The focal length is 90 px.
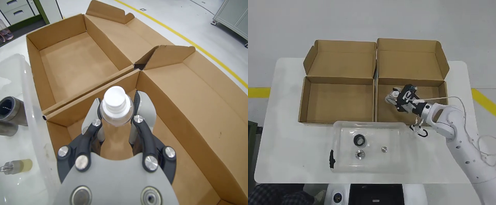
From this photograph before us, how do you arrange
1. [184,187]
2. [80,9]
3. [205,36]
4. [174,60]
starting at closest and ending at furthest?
[184,187], [174,60], [205,36], [80,9]

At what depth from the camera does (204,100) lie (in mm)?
209

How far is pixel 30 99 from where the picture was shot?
148 millimetres

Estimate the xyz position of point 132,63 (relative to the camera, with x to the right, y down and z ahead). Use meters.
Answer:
(0.027, -0.083, 0.216)

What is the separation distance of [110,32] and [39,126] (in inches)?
11.97

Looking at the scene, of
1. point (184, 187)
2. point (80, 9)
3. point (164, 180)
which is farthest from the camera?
point (80, 9)

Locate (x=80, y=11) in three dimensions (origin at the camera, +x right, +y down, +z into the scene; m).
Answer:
(-0.831, -1.842, 1.823)

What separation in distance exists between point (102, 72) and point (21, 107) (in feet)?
0.690

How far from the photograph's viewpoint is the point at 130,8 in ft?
6.297

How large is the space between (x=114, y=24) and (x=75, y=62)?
0.764ft

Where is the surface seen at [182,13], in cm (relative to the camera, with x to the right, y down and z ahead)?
(150.0, -205.2, 201.0)

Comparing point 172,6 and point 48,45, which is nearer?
point 48,45

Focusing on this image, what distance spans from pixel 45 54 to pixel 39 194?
0.407 metres

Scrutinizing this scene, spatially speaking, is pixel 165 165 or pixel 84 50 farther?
pixel 84 50

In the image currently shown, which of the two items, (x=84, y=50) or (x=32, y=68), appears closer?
(x=32, y=68)

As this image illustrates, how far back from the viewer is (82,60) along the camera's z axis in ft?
1.020

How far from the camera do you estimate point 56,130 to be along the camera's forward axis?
173 mm

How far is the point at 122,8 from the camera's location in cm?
190.7

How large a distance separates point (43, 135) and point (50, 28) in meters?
0.374

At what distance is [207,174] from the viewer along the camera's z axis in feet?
0.539

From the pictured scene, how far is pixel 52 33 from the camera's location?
32.3 centimetres

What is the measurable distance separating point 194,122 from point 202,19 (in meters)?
3.253

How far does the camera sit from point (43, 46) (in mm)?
335
